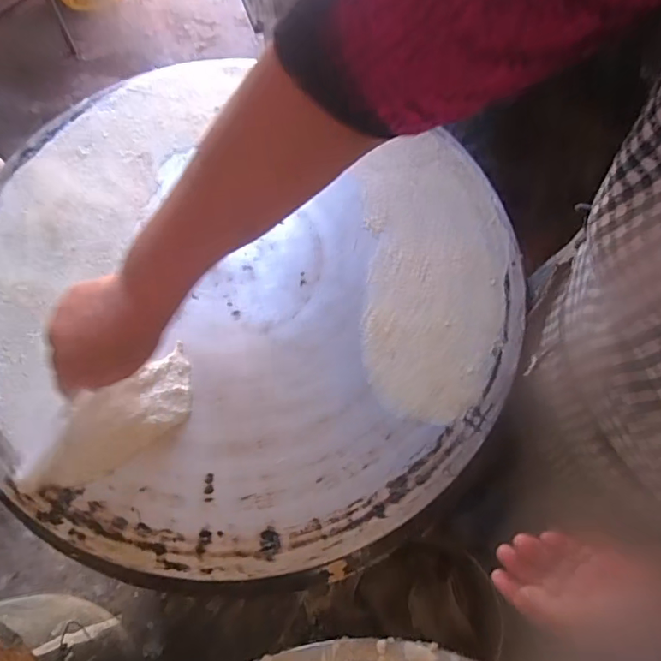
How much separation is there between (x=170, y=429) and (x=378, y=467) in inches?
7.97

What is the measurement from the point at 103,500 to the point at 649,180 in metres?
0.470

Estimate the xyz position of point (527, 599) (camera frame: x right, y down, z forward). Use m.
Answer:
(0.158, 0.218, 0.398)

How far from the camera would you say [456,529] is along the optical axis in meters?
0.966

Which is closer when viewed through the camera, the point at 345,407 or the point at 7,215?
the point at 345,407

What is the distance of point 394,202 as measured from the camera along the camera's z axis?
581 millimetres

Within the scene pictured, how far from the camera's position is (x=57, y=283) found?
518 millimetres

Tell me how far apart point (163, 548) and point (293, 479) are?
5.22 inches

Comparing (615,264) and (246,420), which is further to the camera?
(246,420)

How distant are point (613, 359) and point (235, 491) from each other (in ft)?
1.072

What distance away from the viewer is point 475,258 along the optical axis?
56.4 centimetres

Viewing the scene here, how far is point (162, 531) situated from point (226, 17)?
6.537ft

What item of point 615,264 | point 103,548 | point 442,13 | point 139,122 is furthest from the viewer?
point 139,122

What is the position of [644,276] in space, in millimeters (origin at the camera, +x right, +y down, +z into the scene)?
(139, -23, 229)

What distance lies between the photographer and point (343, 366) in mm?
500

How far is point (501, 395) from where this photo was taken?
508 mm

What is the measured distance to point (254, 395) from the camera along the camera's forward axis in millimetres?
479

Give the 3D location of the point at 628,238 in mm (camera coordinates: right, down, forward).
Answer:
(134, -41, 234)

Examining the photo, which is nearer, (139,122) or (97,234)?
(97,234)

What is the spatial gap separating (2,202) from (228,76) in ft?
1.074

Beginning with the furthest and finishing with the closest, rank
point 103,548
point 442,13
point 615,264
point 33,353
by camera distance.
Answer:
point 33,353
point 103,548
point 615,264
point 442,13

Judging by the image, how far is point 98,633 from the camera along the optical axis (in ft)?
2.998

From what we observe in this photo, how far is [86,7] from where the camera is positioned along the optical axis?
6.014 ft
